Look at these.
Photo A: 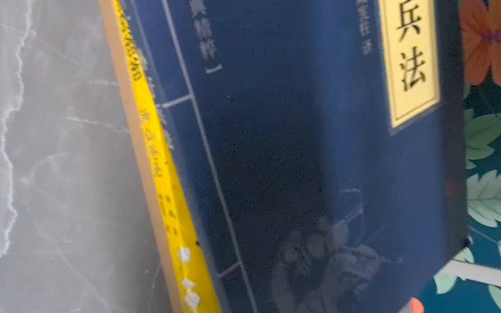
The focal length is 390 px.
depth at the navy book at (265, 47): 11.6 centimeters
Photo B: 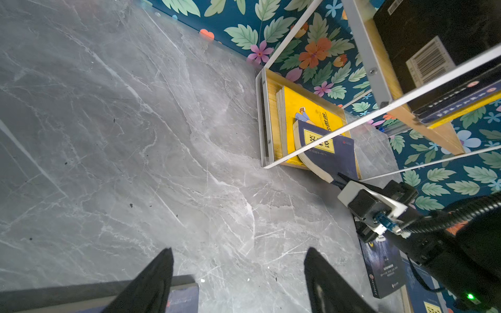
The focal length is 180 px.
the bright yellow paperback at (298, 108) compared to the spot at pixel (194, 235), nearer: the spot at pixel (194, 235)
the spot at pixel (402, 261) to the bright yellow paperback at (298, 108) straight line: 48.0 centimeters
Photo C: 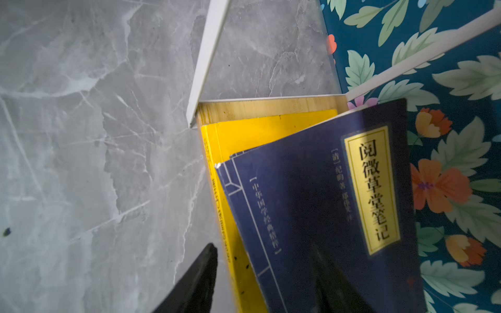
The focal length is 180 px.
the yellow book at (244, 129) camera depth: 14.2 centimeters
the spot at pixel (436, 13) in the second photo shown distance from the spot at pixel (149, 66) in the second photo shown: 35.1 centimeters
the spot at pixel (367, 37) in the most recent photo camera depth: 28.1 centimeters
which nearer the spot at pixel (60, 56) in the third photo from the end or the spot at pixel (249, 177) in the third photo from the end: the spot at pixel (249, 177) in the third photo from the end
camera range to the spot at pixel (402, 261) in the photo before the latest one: 46.0 centimeters
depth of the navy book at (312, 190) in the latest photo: 12.1 centimeters
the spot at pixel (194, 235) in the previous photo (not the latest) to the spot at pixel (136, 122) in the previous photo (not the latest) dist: 16.4 centimeters
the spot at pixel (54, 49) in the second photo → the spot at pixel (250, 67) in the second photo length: 32.8 centimeters
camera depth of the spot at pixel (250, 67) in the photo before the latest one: 41.0 centimeters
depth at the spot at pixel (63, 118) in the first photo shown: 16.1 centimeters
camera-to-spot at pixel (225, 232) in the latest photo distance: 12.8 centimeters
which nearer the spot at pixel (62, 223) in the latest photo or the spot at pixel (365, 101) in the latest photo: the spot at pixel (62, 223) in the latest photo
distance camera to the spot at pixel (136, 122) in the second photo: 24.1 centimeters
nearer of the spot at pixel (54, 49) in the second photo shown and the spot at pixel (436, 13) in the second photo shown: the spot at pixel (436, 13) in the second photo shown
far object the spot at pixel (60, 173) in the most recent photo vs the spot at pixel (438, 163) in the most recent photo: the spot at pixel (438, 163) in the most recent photo
